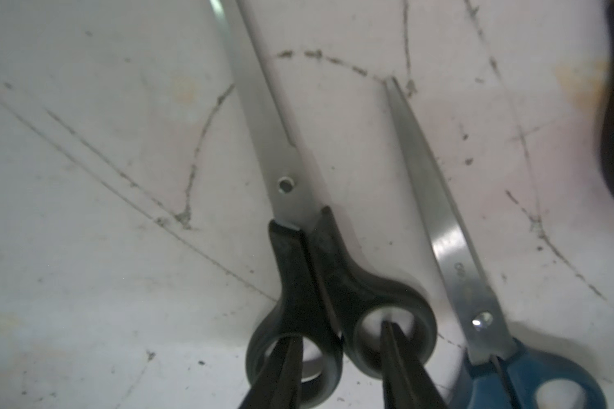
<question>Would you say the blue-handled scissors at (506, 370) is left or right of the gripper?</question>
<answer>right</answer>
